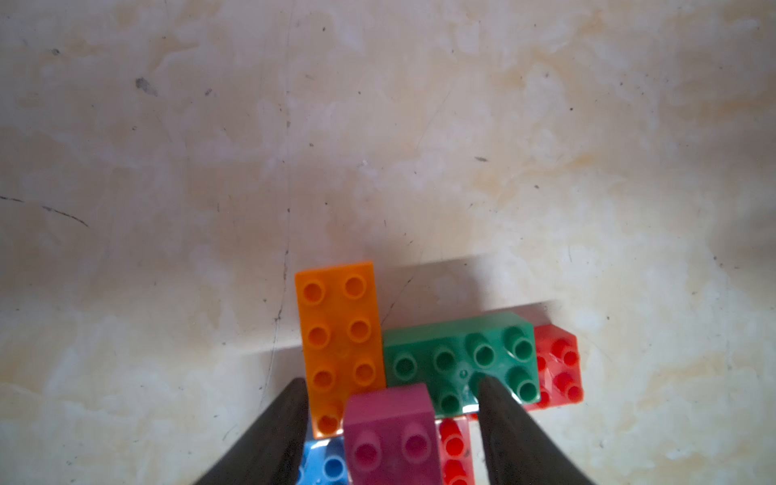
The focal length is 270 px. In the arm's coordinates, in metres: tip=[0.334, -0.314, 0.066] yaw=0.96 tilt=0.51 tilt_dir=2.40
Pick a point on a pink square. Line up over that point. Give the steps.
Pink square: pixel (391, 436)
Spot straight below the gripper: (391, 393)
Offset right in the picture: about 0.000 m
Offset up in the picture: about -0.010 m
Picture right, in the arm's axes = (cos(yaw), sin(yaw)) = (cos(0.96), sin(0.96)) = (0.574, 0.819)
Picture up, in the arm's axes = (-sin(yaw), cos(yaw)) = (-0.819, 0.574)
Move = offset right * picture right + offset up * picture up = 0.000 * (0.574, 0.819) + (-0.010) * (-0.819, 0.574) = (0.008, -0.006) m
Goal = tip + move = (0.334, -0.314) + (0.008, -0.006) = (0.342, -0.320) m
Length of the move = sqrt(0.008^2 + (-0.006)^2) = 0.010 m
Lined up before the move (within 0.02 m)? 0.010 < 0.02, so yes
